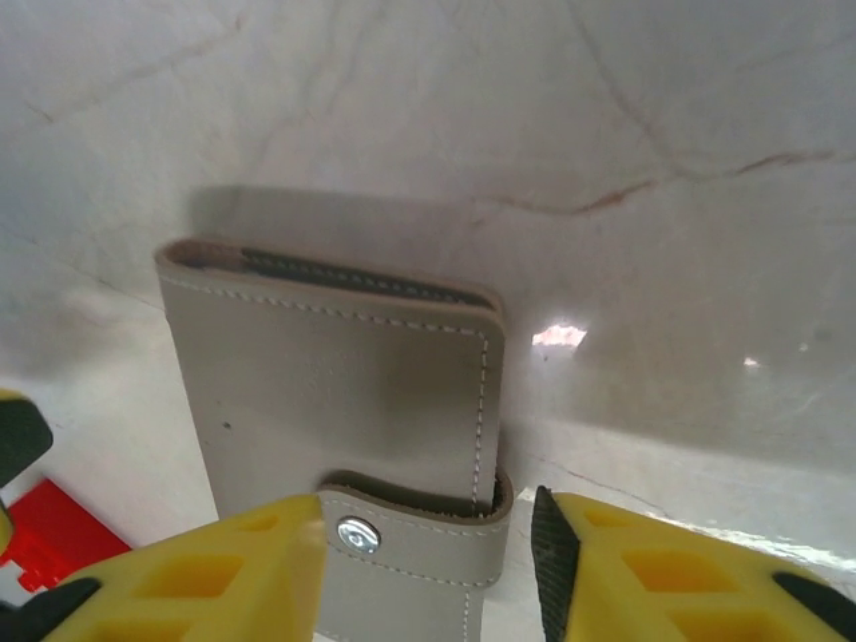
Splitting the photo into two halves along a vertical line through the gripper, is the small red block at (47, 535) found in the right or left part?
Left.
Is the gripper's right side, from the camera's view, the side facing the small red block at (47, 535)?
No.
